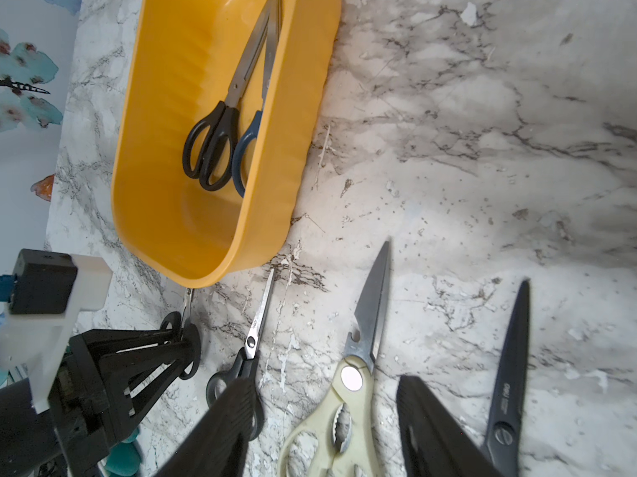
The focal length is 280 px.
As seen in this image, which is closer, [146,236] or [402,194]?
[402,194]

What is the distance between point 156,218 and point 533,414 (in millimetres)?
291

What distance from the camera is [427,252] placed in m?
0.176

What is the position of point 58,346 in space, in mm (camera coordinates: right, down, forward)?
(-165, 64, 177)

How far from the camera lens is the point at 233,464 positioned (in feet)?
0.261

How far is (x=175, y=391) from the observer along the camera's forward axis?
0.973ft

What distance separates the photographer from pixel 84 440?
7.27 inches

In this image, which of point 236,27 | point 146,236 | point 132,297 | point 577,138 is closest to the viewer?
point 577,138

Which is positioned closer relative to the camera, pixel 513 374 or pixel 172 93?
pixel 513 374

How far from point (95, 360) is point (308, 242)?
18.1 cm

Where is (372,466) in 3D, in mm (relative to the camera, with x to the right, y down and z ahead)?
(35, 137, 183)

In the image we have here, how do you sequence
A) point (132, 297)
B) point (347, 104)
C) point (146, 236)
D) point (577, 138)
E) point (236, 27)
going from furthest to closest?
point (132, 297), point (236, 27), point (146, 236), point (347, 104), point (577, 138)

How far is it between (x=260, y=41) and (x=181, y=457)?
26.2cm

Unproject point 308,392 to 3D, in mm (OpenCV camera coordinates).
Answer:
(-8, 110, 216)

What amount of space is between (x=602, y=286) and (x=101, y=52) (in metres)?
0.594

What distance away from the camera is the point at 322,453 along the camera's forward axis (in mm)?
198

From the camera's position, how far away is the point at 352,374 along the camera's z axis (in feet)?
0.611

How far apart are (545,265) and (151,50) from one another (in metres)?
0.304

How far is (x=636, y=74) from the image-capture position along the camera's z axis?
0.132m

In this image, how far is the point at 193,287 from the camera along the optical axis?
0.600ft

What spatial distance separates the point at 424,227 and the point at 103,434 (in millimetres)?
253

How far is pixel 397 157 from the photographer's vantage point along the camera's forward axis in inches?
7.35

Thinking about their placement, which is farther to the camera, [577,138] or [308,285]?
[308,285]
